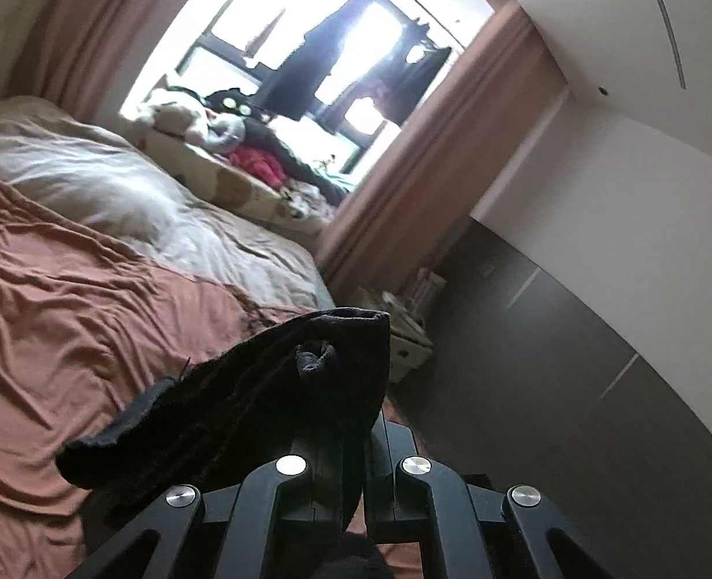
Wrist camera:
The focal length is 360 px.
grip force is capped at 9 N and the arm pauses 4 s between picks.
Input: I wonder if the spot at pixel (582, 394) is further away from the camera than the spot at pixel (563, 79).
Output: no
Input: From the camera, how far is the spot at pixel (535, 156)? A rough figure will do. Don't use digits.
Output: one hundred eighty-five centimetres
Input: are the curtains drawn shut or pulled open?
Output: they're pulled open, letting daylight in.
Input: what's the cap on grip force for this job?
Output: the grip force is capped at 9 N.
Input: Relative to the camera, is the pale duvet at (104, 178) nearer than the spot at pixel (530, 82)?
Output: yes
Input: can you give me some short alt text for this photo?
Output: a tilted view of a bedroom with a gripper holding up a dark piece of fabric over an unmade bed.
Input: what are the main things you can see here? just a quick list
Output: bed, bedding, curtains, window, hanging clothes, plush toys, bedside table, dark cloth, gripper
